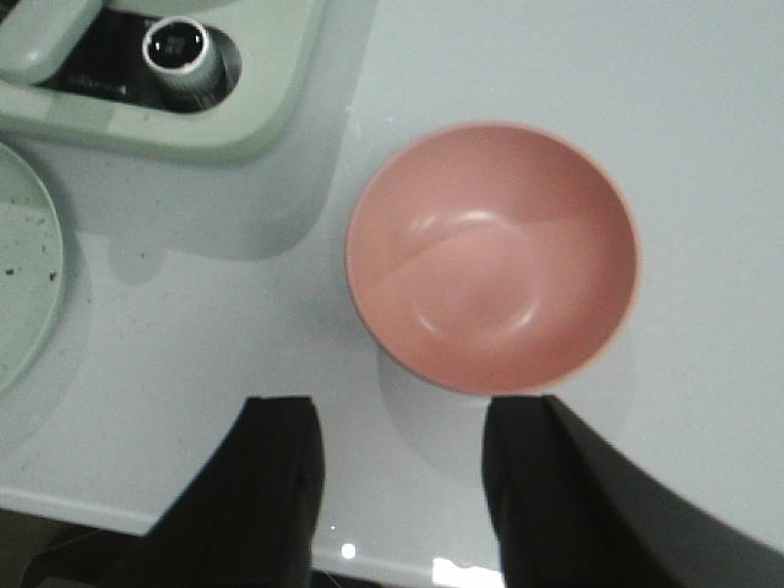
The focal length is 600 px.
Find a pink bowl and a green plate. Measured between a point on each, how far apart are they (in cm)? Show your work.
Pink bowl: at (494, 251), depth ≈ 32.1 cm
Green plate: at (31, 238), depth ≈ 33.5 cm
Offset across the image ≈ 25.3 cm
Depth offset = 33.5 - 32.1 = 1.4 cm
Straight-line distance = √(offset across the image² + depth offset²) = √(25.3² + 1.4²) = 25.3 cm
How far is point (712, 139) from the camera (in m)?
0.355
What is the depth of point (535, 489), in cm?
8.5
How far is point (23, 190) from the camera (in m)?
0.334
